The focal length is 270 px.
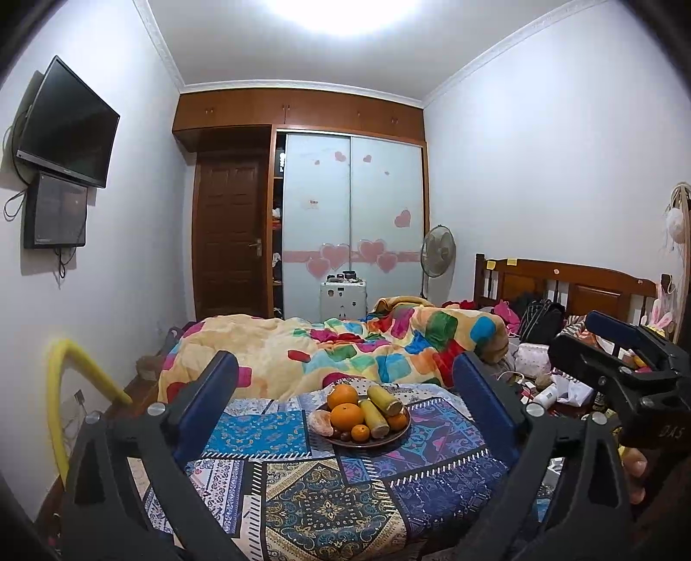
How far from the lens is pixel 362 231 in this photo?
2418 mm

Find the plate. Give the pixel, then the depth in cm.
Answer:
(391,438), 40.0 cm

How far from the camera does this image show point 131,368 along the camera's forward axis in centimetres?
126.5

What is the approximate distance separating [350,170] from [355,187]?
0.557 ft

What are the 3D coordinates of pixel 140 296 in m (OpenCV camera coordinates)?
(-1.531, 0.137, 1.538)

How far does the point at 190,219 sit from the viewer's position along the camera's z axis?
8.299ft

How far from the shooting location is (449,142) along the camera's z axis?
81.86 inches

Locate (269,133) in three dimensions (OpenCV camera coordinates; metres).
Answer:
(-0.746, -1.409, 2.237)

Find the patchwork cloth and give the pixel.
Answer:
(328, 509)

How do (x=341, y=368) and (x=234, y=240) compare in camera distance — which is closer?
(x=341, y=368)

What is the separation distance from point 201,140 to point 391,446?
9.498 feet

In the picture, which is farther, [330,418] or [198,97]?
[198,97]

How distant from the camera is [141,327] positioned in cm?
150.2

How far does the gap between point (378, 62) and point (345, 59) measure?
283mm

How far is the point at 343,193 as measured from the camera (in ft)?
7.698

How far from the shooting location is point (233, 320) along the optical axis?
3.522ft

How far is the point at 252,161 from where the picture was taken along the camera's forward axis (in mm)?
2629

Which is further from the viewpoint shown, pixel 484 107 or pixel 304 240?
pixel 304 240

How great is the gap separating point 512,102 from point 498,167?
525mm
